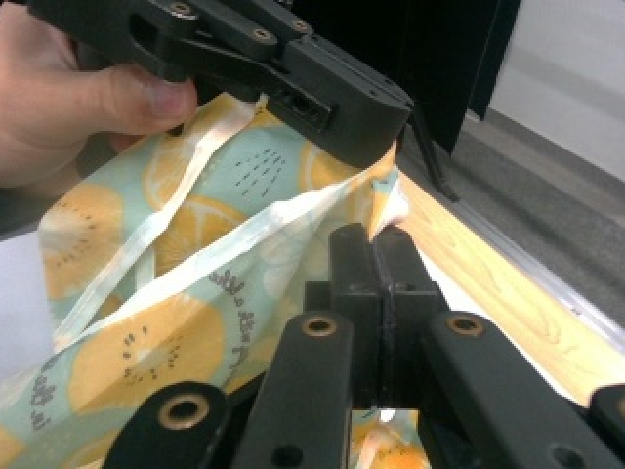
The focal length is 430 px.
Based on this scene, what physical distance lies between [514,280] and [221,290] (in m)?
0.49

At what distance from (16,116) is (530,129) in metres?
1.93

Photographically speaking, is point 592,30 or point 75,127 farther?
point 592,30

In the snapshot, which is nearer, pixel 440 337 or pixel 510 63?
pixel 440 337

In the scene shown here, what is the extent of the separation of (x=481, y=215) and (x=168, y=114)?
1498mm

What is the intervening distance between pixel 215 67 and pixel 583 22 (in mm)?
1746

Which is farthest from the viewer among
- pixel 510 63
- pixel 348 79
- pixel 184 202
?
pixel 510 63

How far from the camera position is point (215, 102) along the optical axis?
15.6 centimetres

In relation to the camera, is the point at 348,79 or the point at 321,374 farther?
the point at 348,79

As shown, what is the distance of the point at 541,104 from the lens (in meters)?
1.66

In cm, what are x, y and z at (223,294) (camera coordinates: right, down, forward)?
(-2.4, 1.6, 11.6)

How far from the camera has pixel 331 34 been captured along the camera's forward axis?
1425 mm

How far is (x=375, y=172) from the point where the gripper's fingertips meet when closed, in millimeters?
31

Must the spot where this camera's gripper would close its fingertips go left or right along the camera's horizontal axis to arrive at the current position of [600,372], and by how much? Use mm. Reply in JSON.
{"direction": "right", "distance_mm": 292}

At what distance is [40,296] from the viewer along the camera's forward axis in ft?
1.62

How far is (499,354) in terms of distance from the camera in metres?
0.06

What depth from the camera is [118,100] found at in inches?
5.30

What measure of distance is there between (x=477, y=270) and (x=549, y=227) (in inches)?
43.27

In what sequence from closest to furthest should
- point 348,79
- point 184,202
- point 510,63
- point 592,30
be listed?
point 348,79 < point 184,202 < point 592,30 < point 510,63

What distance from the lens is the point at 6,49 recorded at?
149 millimetres

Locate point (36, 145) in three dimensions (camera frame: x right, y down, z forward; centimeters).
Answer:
(-10.2, -3.3, 15.9)

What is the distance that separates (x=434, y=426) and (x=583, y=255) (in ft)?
5.08

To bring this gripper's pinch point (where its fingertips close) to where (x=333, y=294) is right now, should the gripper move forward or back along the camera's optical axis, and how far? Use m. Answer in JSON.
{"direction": "back", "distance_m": 0.033}

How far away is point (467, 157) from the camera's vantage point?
172.2 cm

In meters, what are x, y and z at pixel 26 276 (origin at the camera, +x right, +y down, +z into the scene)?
(-0.340, 0.050, 0.515)

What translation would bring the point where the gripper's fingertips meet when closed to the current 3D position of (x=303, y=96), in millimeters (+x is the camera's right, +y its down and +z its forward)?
(-15, -46, 11)

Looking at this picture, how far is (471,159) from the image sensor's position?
1.72 metres
